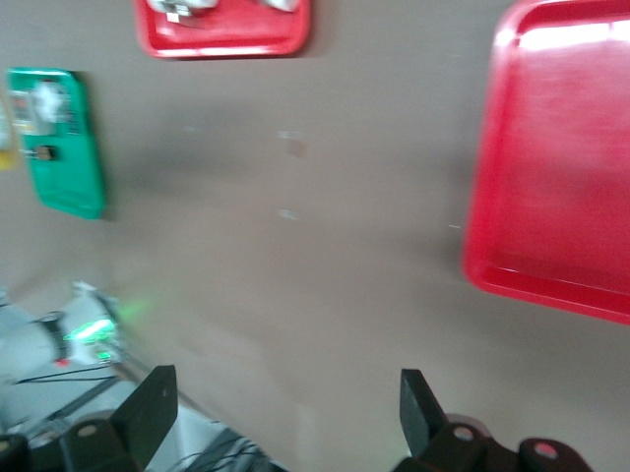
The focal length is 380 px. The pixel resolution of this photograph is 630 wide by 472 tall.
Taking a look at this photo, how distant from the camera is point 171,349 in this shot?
3.209ft

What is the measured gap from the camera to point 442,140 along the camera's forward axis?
1.589ft

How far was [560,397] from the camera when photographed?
1.681 ft

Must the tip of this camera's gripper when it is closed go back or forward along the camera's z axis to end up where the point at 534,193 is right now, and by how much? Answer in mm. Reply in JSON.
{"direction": "forward", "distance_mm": 285}

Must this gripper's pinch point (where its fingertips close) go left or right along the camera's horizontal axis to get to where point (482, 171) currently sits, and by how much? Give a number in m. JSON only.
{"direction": "right", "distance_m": 0.205}

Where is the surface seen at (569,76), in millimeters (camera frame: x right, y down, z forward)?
(266, -170, 398)

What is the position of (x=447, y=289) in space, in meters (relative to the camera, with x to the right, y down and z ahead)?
(0.186, 0.075, 0.546)

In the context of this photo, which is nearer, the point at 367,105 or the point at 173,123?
the point at 367,105

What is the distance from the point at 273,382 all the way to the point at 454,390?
38.3 cm

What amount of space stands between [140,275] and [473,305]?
2.542ft

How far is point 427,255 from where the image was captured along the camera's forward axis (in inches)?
21.43

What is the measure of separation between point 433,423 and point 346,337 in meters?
0.569

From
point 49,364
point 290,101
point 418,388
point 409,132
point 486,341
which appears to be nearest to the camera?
point 418,388

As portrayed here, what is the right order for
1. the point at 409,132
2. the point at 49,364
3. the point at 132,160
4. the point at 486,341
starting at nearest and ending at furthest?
1. the point at 409,132
2. the point at 486,341
3. the point at 132,160
4. the point at 49,364

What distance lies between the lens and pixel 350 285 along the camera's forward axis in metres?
0.629

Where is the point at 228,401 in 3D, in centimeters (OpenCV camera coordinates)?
(-21.5, 39.9, 92.0)

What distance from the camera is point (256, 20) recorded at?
21.78 inches

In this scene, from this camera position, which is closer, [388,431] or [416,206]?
[416,206]

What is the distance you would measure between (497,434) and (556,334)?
19.9cm

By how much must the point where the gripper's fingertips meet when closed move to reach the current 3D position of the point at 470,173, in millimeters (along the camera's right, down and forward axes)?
(204, -141, 317)

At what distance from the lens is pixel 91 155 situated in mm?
855

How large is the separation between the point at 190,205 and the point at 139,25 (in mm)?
336

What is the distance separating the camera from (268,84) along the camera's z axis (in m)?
0.586

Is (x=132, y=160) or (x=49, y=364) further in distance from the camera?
(x=49, y=364)

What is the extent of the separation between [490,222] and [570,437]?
327mm

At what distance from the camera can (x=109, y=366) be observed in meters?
1.140

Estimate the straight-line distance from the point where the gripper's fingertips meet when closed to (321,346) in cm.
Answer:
56.1
